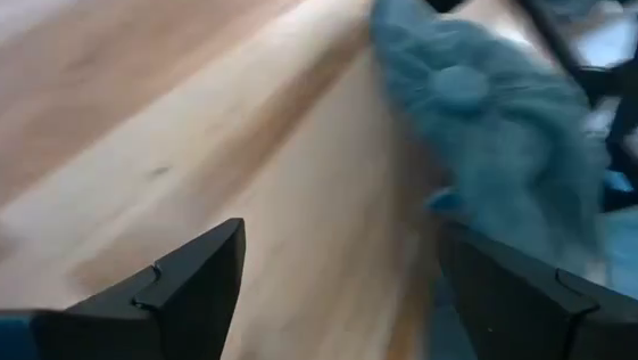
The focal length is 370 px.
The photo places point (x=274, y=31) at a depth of 200 mm.
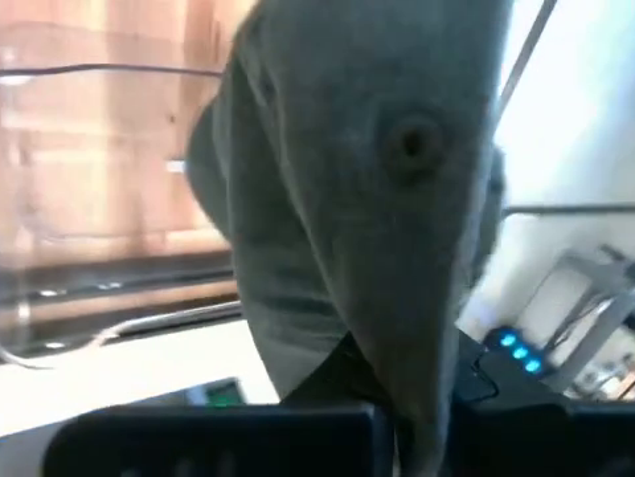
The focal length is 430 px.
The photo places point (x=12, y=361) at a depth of 366 mm.
